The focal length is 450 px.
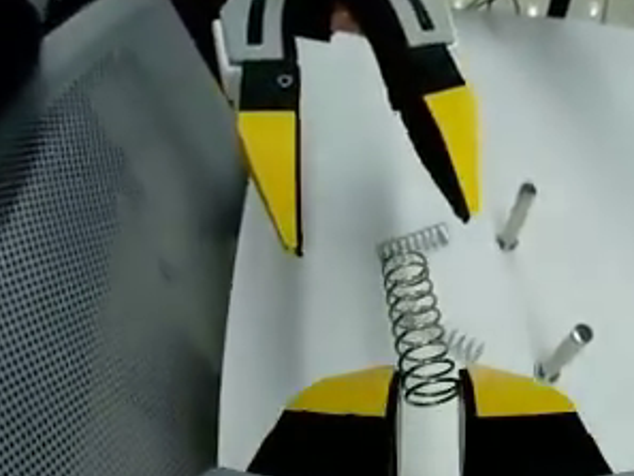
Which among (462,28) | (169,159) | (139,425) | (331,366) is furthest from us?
(462,28)

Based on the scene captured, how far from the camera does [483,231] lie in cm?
31.3

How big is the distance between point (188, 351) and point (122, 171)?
118 millimetres

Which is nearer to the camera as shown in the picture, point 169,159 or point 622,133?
point 169,159

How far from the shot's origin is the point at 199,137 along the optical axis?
1.081 ft

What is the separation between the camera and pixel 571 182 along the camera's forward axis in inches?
13.20

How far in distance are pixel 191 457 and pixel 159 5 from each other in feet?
0.979

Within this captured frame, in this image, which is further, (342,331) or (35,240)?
(342,331)

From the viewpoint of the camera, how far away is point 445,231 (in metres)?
0.317

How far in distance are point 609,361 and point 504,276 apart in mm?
94

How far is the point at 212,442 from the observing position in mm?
269

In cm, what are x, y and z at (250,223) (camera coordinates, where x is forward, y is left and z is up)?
(33.4, 4.9, 1.0)

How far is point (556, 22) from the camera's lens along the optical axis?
0.518m

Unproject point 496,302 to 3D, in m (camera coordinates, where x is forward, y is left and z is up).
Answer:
(0.277, -0.115, -0.044)

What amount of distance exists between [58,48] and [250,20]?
0.135 metres

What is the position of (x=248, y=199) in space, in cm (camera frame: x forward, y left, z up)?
(34.8, 5.3, 2.9)

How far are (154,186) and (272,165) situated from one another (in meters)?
0.161

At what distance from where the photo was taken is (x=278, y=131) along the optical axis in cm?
15.2

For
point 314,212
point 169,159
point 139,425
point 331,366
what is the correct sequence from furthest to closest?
1. point 314,212
2. point 169,159
3. point 331,366
4. point 139,425

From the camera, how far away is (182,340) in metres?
0.281

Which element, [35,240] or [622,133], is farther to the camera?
[622,133]

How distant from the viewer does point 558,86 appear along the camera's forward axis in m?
0.422

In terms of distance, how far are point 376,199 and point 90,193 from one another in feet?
0.673
